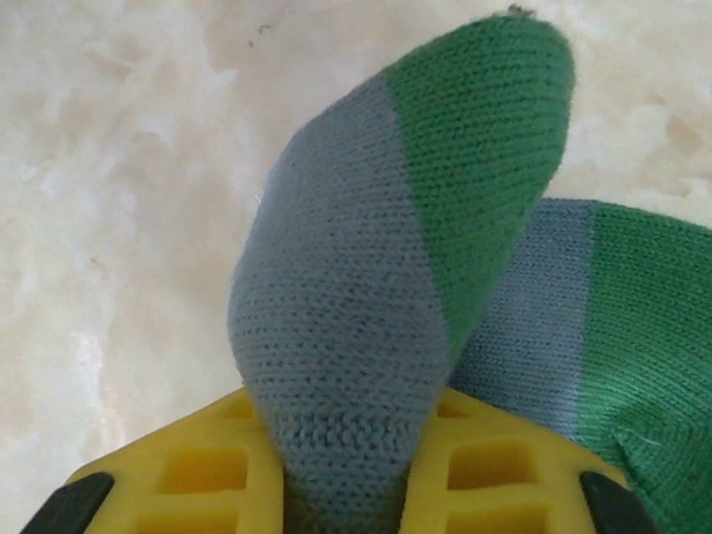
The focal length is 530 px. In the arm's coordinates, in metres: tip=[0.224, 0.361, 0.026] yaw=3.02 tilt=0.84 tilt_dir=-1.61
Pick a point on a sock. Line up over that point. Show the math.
Sock: pixel (399, 197)
Spot straight below the gripper: (324, 416)
Gap right in the image ~ 0.013 m
Gap up in the image ~ 0.026 m
Image right, in the arm's axes = (cos(yaw), sin(yaw)) = (cos(3.02), sin(3.02)) = (-0.993, 0.121)
Image up, in the arm's axes = (-sin(yaw), cos(yaw)) = (-0.121, -0.993)
Move = gap right * image right + gap up * image up = 0.013 * (-0.993, 0.121) + 0.026 * (-0.121, -0.993) = (-0.016, -0.024) m
New position = tip + move = (0.224, 0.361) + (-0.016, -0.024) = (0.208, 0.337) m
Distance to move = sqrt((-0.016)**2 + (-0.024)**2) = 0.029 m
Lined up before moving (within 0.02 m)? 0.029 >= 0.02, so no
